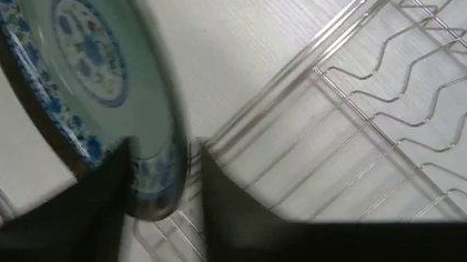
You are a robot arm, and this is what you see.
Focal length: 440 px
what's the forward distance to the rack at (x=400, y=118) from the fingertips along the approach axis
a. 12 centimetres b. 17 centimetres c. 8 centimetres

b

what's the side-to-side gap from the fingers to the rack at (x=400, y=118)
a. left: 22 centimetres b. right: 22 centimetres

b

